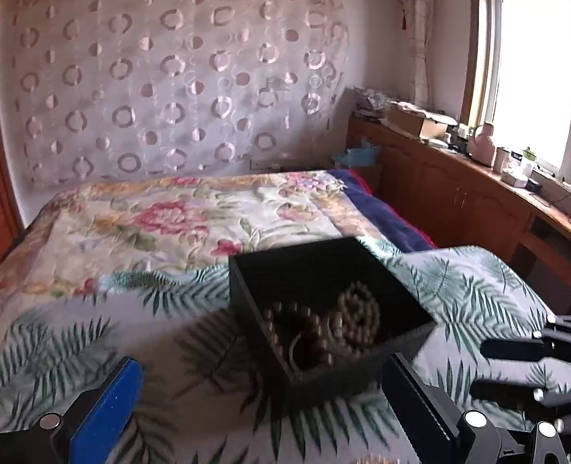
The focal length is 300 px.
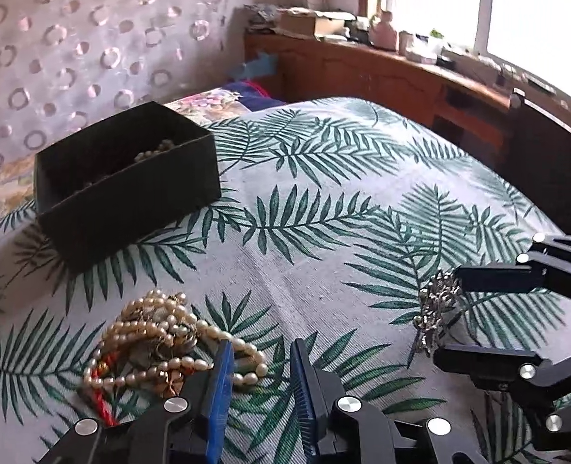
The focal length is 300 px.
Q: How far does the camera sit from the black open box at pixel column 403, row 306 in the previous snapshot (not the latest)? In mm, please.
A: 230 millimeters
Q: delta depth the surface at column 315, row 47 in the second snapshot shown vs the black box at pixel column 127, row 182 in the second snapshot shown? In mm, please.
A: 1308 millimeters
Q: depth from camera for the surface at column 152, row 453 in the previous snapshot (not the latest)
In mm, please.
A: 139 millimeters
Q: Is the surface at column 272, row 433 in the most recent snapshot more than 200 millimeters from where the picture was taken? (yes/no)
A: no
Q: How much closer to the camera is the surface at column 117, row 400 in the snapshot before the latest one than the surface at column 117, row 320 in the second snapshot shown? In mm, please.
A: 67 millimeters
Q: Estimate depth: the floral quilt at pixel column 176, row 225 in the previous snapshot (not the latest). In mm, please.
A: 943 millimeters
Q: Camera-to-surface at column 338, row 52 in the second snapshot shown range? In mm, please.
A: 1372 millimeters
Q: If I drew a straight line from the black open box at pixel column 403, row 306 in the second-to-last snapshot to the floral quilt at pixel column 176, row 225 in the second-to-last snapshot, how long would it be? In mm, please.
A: 851 millimeters
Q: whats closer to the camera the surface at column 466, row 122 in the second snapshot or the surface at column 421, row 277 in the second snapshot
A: the surface at column 421, row 277 in the second snapshot
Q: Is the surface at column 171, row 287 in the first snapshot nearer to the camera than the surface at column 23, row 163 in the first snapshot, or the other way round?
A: the surface at column 171, row 287 in the first snapshot
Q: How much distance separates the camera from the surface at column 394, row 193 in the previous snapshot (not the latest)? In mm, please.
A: 1828 millimeters
